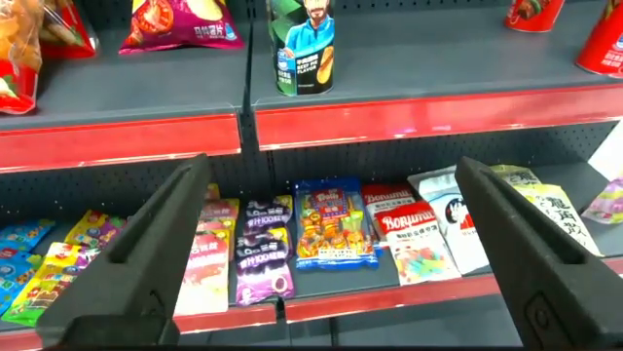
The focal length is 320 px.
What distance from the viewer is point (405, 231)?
66.2 centimetres

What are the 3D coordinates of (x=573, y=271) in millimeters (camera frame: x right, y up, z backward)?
(62, -22, -76)

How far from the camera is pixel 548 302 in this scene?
3.04 inches

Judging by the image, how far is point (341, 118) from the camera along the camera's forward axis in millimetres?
318

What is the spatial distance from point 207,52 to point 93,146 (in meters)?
0.205

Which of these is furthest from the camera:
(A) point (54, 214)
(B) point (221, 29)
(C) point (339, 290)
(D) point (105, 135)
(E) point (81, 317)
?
(A) point (54, 214)

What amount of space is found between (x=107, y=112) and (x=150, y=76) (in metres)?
0.096

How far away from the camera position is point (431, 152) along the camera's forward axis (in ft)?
2.601

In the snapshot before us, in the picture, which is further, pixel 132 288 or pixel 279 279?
pixel 279 279

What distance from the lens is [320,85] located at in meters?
0.321

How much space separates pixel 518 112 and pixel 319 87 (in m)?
0.212

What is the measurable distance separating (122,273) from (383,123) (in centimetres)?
28.6

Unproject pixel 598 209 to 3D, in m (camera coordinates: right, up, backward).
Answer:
(0.639, -0.064, -0.718)

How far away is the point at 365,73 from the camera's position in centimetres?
36.7

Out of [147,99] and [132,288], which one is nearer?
[132,288]

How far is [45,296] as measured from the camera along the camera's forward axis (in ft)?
2.001

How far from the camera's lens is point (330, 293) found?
0.604 metres

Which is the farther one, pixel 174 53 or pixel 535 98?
pixel 174 53

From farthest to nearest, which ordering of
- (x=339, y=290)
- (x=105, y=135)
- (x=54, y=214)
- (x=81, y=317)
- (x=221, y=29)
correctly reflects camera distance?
(x=54, y=214)
(x=339, y=290)
(x=221, y=29)
(x=105, y=135)
(x=81, y=317)

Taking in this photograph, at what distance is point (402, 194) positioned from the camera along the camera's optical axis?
763mm

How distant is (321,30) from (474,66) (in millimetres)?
203

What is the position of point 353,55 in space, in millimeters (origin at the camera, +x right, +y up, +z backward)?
(52, 163, -411)

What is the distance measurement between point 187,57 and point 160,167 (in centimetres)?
36.4
